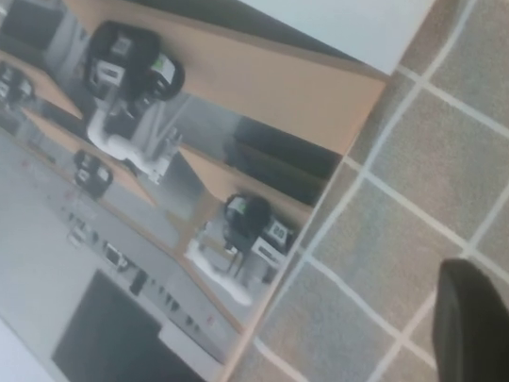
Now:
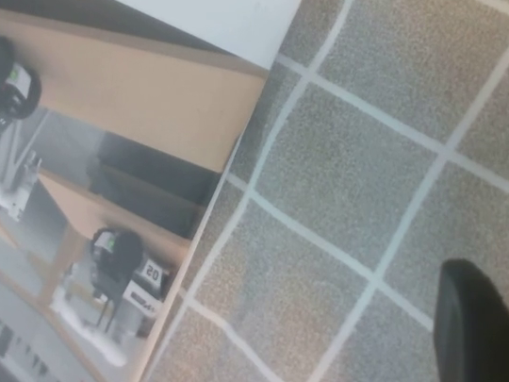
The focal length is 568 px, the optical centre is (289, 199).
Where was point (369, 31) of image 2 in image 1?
[477, 52]
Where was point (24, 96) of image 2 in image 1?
[168, 82]
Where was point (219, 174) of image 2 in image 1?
[341, 157]
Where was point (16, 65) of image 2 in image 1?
[162, 56]
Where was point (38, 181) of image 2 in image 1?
[178, 153]
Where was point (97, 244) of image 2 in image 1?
[230, 207]
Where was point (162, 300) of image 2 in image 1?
[285, 254]
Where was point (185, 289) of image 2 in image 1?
[303, 247]
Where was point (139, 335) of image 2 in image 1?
[264, 281]
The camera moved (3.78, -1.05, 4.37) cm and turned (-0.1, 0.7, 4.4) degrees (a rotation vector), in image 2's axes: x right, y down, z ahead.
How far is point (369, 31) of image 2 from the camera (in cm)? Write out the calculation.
Match in image 1: (477, 52)
Lens distortion: small
Corrected for the turn = (477, 52) rotated by (0.1, -0.7, -4.4) degrees = (458, 38)
Parallax in x = 458 − 369 = 89 px
Pixels from centre = 458 − 289 = 169 px
Depth = (focal length × move right − pixels from centre × move ahead) ÷ parallax = (568 × 3.78 − 169 × 4.37) ÷ 89 = (2147.04 − 738.53) ÷ 89 = 1408.51 ÷ 89 = 15.8 cm
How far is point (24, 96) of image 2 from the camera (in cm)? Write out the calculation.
Match in image 1: (168, 82)
Lens distortion: small
Corrected for the turn = (168, 82) rotated by (0.1, -0.7, -4.4) degrees = (152, 91)
Parallax in x = 152 − 24 = 128 px
Pixels from centre = 152 − 289 = -137 px
Depth = (focal length × move right − pixels from centre × move ahead) ÷ parallax = (568 × 3.78 − (-137) × 4.37) ÷ 128 = (2147.04 − (-598.69)) ÷ 128 = 2745.73 ÷ 128 = 21.5 cm
